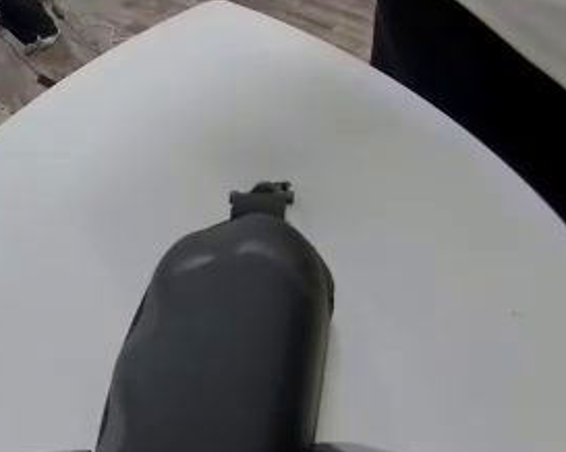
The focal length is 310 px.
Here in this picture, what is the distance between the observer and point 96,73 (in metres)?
0.36

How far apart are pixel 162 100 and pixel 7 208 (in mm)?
207

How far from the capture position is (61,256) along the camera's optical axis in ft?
0.74

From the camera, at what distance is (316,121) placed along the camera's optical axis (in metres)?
0.32

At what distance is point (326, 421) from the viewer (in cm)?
18.9

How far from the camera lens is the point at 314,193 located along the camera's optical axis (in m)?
0.28

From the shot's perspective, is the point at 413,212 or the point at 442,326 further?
the point at 413,212

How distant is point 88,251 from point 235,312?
0.645ft

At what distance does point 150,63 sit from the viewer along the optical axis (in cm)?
37.1

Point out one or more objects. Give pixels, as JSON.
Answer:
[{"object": "glasses case", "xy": [222, 341]}]

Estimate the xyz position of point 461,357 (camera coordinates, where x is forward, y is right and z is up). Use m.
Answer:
(0.223, 0.140, -0.090)

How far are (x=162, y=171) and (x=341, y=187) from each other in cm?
15.9

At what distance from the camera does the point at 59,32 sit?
2.15 metres

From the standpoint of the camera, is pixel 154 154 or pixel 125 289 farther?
pixel 154 154

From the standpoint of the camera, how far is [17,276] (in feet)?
0.69

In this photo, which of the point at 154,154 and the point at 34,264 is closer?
the point at 34,264

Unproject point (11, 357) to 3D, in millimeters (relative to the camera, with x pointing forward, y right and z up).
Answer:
(173, -218, -100)

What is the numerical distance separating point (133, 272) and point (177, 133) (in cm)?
15.3
